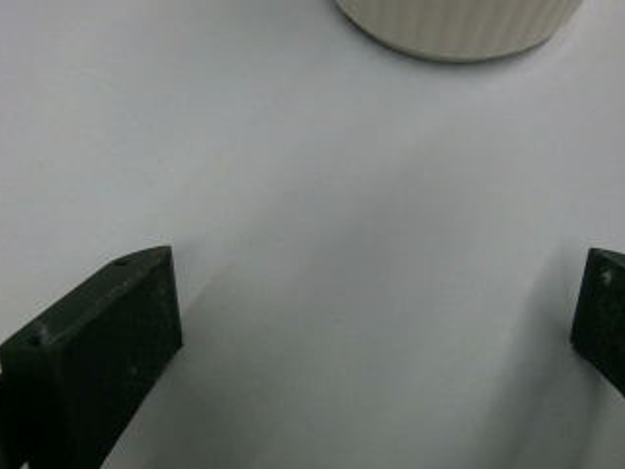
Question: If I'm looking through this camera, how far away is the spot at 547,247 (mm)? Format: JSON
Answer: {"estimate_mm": 103}

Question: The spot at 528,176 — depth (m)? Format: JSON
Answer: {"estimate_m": 0.111}

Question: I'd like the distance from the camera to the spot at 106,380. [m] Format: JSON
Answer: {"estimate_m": 0.063}

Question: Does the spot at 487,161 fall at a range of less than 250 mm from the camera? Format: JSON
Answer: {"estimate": true}

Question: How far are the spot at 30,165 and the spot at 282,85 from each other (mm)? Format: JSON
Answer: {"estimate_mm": 73}

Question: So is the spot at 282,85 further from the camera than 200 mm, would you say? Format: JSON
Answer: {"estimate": false}

